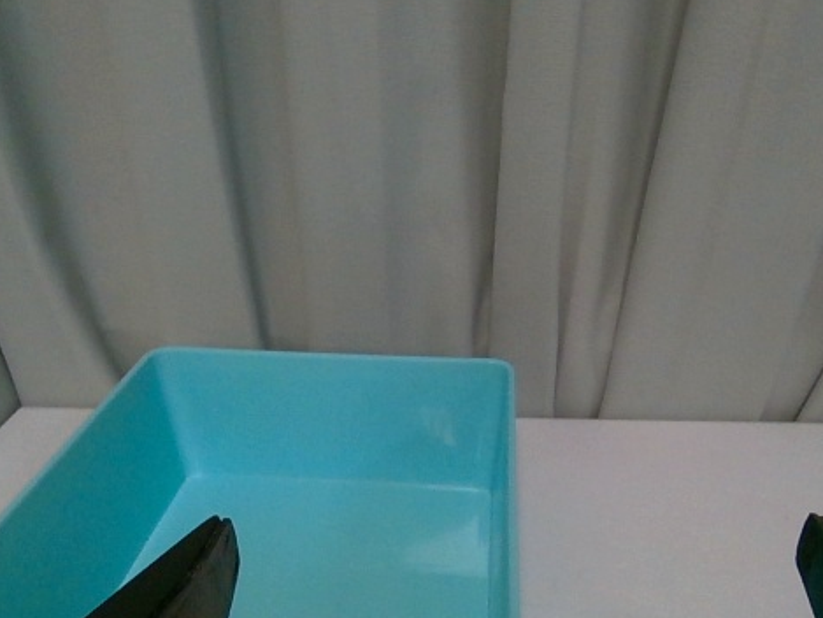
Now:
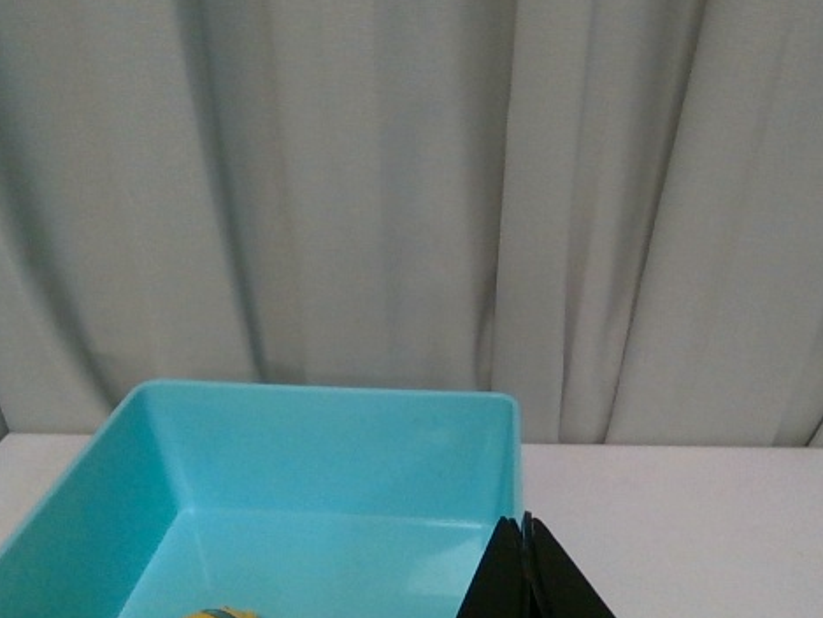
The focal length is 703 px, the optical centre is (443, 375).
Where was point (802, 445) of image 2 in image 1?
[790, 419]
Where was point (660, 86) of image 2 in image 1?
[649, 68]
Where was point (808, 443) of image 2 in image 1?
[795, 418]
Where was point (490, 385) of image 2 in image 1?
[487, 356]
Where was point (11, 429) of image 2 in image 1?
[23, 402]
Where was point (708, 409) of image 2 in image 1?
[697, 385]
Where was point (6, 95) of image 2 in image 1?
[26, 74]
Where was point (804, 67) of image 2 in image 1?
[784, 49]
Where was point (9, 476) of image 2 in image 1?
[22, 446]
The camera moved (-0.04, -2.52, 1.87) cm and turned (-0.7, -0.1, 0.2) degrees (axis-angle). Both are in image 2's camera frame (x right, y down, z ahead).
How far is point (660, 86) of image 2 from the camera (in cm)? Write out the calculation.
In image 1: (649, 68)
Lens distortion: small
Without the rotation = (649, 68) rotated by (0.7, 0.1, -0.2) degrees = (650, 57)
Parallax in y = 57 - 86 = -29 px
Pixels from centre = 57 - 375 = -318 px
Depth = (focal length * move down - pixels from centre * move ahead) / parallax = (703 * (-2.52) - (-318) * 1.87) / (-29) = (-1771.56 - (-594.66)) / (-29) = -1176.9 / (-29) = 40.6 cm
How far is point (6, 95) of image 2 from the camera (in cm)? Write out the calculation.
In image 1: (26, 74)
Lens distortion: small
Without the rotation = (26, 74) rotated by (0.7, 0.1, -0.2) degrees = (24, 66)
Parallax in y = 66 - 95 = -29 px
Pixels from centre = 66 - 375 = -309 px
Depth = (focal length * move down - pixels from centre * move ahead) / parallax = (703 * (-2.52) - (-309) * 1.87) / (-29) = (-1771.56 - (-577.83)) / (-29) = -1193.73 / (-29) = 41.2 cm
